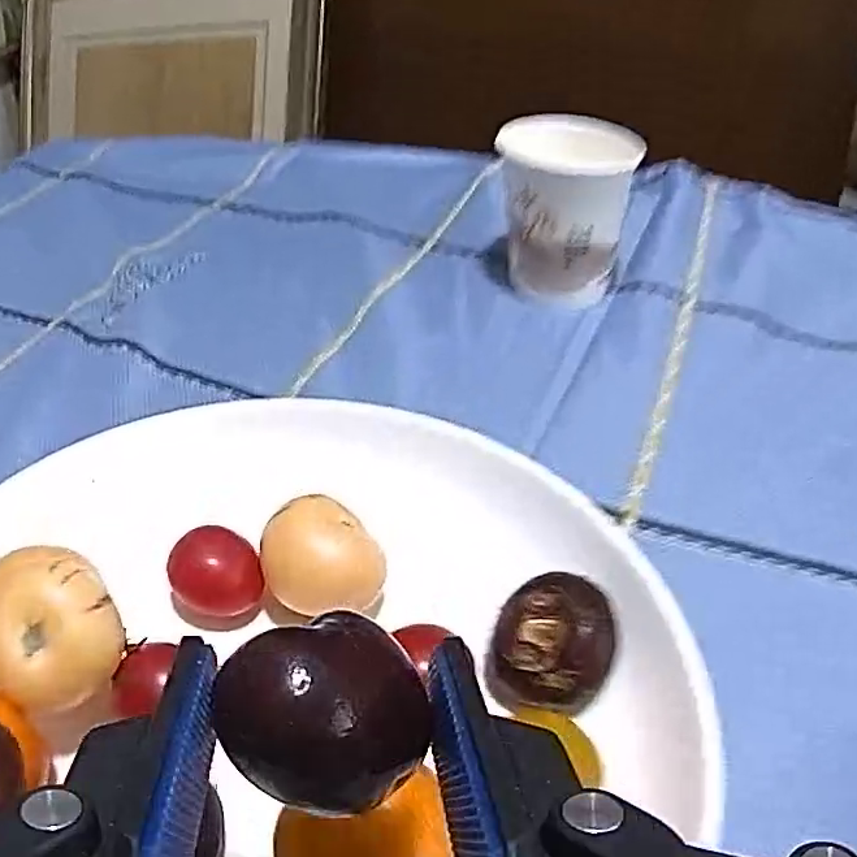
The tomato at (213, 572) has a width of 3.0 cm.
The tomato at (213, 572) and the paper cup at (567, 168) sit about 24.5 cm from each other.
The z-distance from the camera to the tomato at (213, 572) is 24.6 cm.
